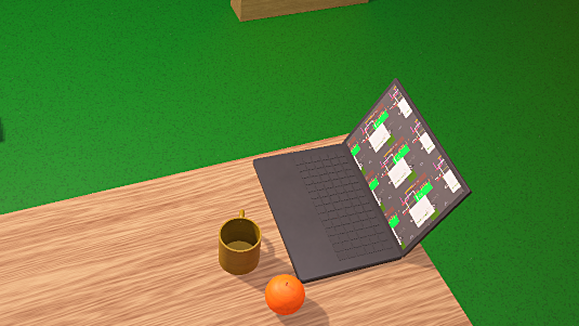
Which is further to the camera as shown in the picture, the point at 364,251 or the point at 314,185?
the point at 314,185

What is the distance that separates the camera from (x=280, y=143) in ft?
8.411

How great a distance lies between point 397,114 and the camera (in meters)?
1.219

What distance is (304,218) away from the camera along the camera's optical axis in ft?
3.901

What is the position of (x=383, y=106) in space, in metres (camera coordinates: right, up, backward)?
(0.195, 0.116, -1.255)

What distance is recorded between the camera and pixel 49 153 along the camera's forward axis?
94.91 inches

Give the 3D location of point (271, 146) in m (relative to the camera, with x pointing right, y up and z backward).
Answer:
(-0.074, 0.067, -2.546)

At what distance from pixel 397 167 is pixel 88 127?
5.543 feet

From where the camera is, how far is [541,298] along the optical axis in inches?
84.90

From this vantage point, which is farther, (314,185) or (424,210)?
(314,185)

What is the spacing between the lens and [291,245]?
3.749 ft

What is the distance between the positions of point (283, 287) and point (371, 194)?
319mm

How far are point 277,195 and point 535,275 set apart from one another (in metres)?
1.417

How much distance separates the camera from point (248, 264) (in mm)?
1085

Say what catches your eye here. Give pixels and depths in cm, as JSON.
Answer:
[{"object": "mug", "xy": [239, 238], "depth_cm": 114.2}, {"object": "laptop", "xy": [363, 192], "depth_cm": 124.7}]

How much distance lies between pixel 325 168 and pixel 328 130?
137.2cm

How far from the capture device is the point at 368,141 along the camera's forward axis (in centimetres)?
127.4
